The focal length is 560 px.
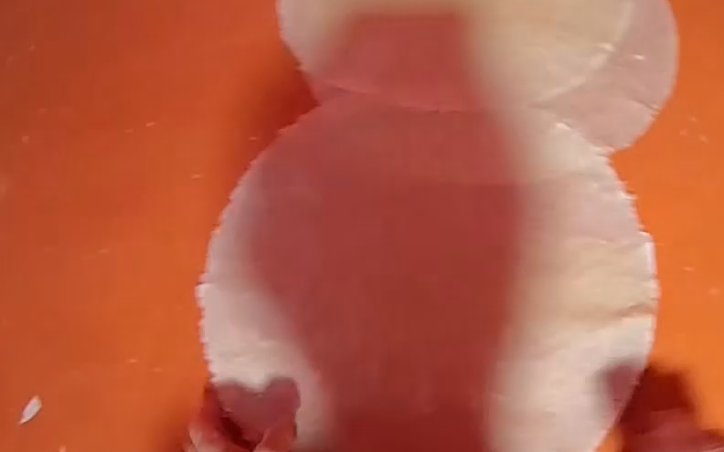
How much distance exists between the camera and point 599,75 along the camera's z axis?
483mm

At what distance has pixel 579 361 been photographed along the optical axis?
39.2 cm

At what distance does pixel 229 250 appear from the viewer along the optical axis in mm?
478

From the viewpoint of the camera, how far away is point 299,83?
0.529 meters

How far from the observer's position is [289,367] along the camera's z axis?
434 mm

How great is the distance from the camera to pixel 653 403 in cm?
37.2

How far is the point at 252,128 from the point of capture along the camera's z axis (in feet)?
1.711

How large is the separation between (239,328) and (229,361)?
1.09 inches

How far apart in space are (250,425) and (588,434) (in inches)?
10.35

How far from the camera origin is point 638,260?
1.354ft

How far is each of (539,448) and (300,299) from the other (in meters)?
0.221

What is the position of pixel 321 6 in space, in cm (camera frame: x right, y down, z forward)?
(-5.3, -23.0, 56.1)

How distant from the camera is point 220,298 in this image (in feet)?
1.531

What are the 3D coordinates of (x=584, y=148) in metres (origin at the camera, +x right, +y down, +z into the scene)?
(0.188, -0.071, 0.457)

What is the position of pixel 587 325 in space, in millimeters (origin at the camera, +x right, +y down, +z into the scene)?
(173, 76, 403)
